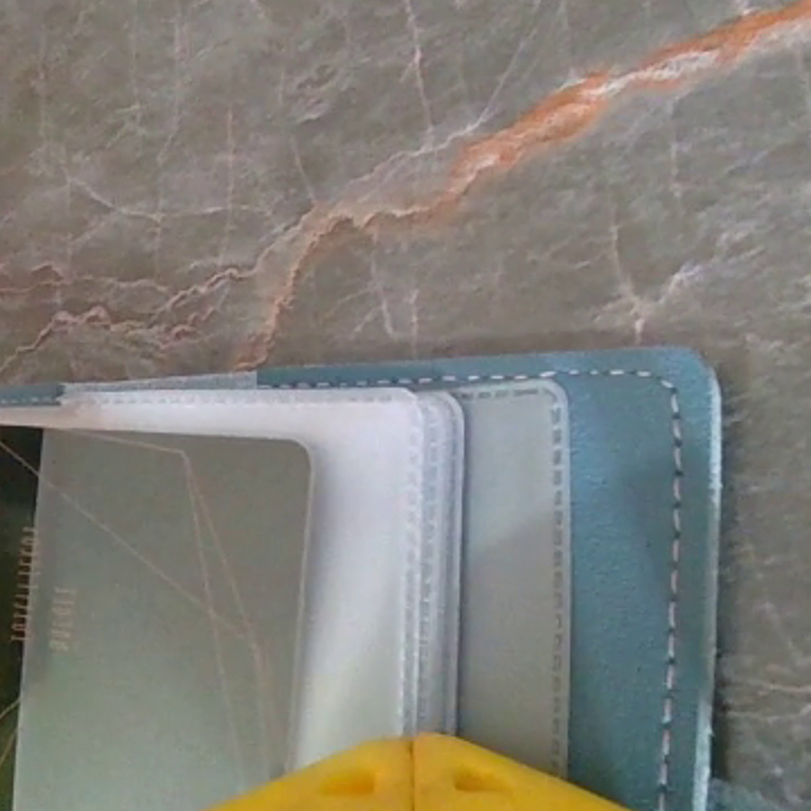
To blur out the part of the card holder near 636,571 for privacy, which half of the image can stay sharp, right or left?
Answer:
left
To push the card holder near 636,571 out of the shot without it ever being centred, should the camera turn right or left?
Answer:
left
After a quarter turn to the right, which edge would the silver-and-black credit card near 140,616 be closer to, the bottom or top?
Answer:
top
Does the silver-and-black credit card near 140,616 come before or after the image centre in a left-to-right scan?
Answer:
before
